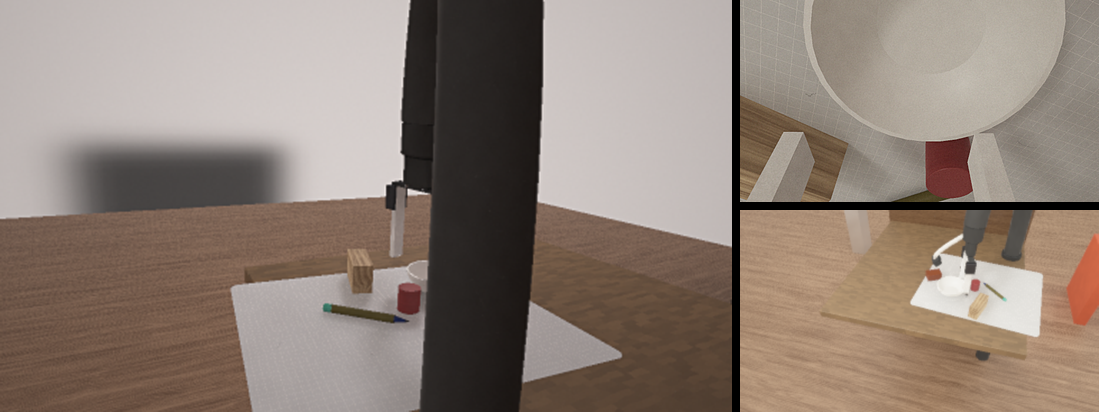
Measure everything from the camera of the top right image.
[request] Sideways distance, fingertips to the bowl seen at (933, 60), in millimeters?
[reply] Right: 23 millimeters.
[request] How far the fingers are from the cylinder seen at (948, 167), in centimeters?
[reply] 5.1 centimeters.
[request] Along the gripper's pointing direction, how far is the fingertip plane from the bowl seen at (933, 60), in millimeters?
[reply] 48 millimeters.
